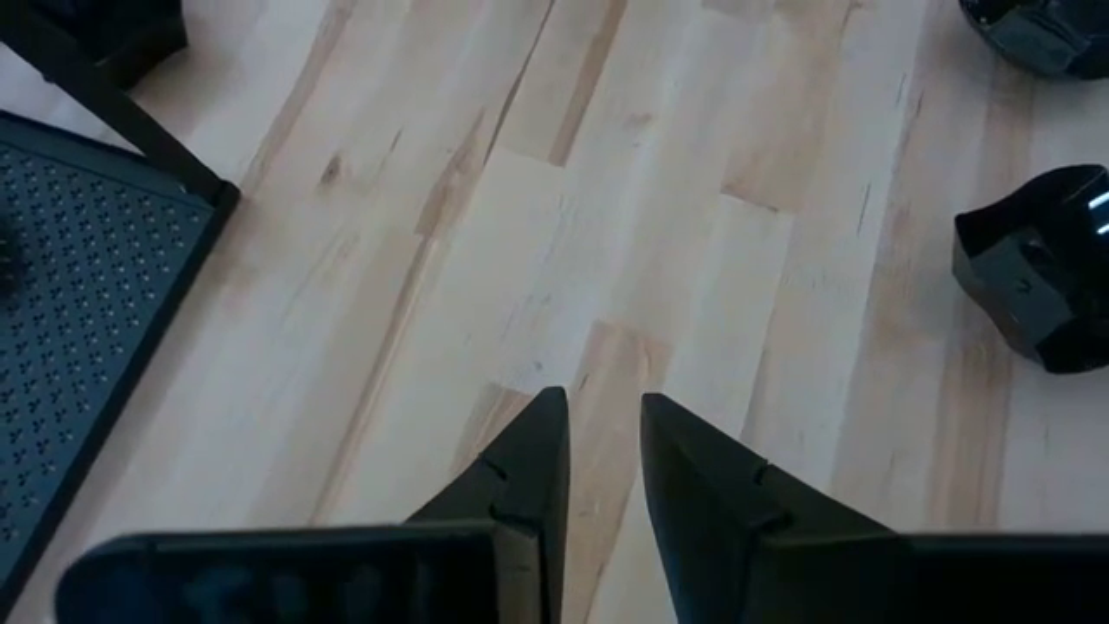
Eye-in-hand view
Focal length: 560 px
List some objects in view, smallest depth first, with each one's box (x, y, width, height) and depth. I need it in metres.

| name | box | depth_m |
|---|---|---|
| black plastic part | [953, 165, 156, 209] | 0.271 |
| black perforated tray | [0, 113, 237, 506] | 0.308 |
| black plastic part | [0, 217, 21, 88] | 0.309 |

